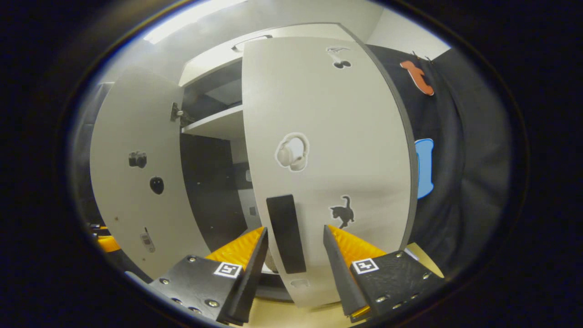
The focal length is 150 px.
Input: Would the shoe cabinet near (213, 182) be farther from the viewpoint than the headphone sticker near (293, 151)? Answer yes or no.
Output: Yes.
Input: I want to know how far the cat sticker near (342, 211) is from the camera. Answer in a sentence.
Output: The cat sticker near (342, 211) sits 196 millimetres from the camera.
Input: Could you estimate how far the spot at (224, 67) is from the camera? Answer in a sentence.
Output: The depth of the spot at (224, 67) is 264 millimetres.
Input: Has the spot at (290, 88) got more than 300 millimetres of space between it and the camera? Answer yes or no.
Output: No.
